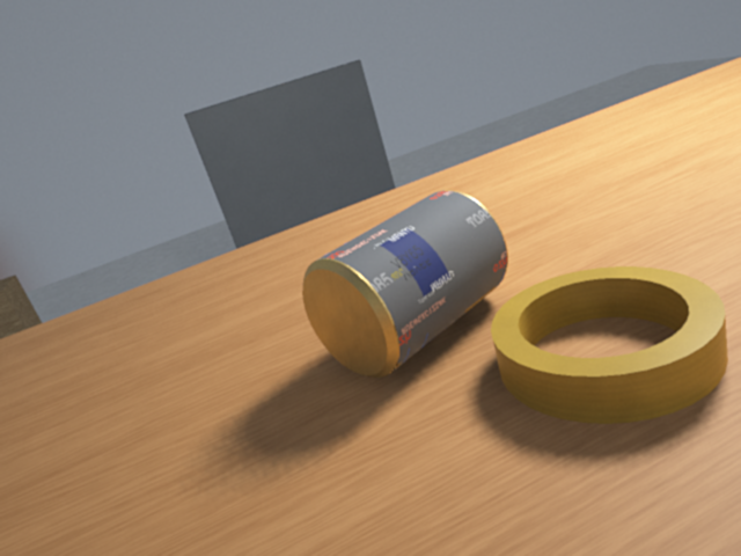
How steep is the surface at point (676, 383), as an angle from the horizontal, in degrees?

Approximately 90 degrees.

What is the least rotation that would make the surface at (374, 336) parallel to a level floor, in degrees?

Approximately 90 degrees.

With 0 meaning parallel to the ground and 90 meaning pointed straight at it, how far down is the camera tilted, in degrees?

Approximately 21 degrees.

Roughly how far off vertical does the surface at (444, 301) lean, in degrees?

Approximately 7 degrees.

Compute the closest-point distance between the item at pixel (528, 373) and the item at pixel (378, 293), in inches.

Approximately 1.0 inches.

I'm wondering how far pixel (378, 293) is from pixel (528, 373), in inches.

Approximately 3.2 inches.

